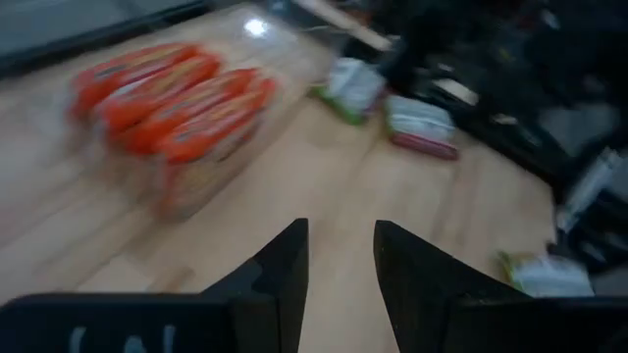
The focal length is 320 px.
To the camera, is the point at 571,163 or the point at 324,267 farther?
the point at 571,163

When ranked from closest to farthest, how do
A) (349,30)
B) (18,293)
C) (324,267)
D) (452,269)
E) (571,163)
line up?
(452,269) → (18,293) → (324,267) → (571,163) → (349,30)

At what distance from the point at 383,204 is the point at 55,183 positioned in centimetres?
37.5

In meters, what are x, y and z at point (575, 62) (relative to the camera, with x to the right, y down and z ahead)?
(0.292, -0.132, 0.353)

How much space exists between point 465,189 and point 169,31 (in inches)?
21.57

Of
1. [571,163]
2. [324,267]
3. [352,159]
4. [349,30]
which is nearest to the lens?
[324,267]

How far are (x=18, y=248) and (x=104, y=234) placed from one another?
0.06m

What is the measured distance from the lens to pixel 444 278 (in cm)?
6.5

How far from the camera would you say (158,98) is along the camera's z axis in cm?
28.5

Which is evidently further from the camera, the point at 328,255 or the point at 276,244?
the point at 328,255

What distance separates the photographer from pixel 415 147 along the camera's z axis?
52.7 centimetres

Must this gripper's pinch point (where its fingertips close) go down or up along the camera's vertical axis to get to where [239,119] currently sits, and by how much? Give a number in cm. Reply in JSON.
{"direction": "up", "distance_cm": 7.4}

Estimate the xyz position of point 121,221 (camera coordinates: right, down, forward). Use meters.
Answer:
(-0.192, 0.041, 0.311)

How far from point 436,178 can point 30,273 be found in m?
0.50

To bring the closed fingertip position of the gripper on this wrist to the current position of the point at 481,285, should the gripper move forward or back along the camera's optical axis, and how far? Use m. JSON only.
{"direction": "back", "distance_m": 0.048}

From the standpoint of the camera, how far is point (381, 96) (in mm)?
576

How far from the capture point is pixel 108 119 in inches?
9.90

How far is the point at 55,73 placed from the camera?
1.273 feet

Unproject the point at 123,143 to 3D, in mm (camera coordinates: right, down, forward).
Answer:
(-155, -29, 254)

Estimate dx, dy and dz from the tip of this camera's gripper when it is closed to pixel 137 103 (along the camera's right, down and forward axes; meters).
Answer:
(-0.162, -0.084, 0.160)

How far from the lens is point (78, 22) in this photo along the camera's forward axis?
0.43 metres

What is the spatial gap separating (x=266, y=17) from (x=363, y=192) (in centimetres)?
43.9

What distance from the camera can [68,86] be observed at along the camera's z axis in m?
0.38

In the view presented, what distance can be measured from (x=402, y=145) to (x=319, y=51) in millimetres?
262

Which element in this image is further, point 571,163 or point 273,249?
point 571,163

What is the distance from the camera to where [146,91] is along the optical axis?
0.927 feet

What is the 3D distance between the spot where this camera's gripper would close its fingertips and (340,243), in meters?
0.28
